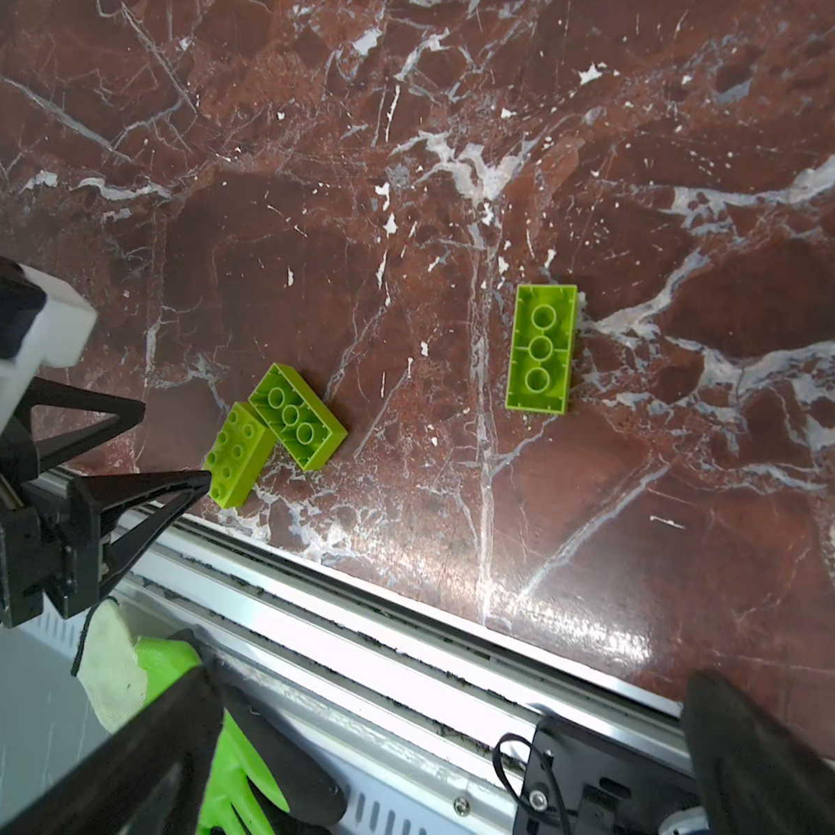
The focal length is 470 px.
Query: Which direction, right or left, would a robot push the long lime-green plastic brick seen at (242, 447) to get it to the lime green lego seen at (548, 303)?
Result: right
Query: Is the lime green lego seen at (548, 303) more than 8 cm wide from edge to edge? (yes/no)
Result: No.
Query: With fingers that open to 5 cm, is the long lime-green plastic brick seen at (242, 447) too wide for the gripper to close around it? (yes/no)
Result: No.
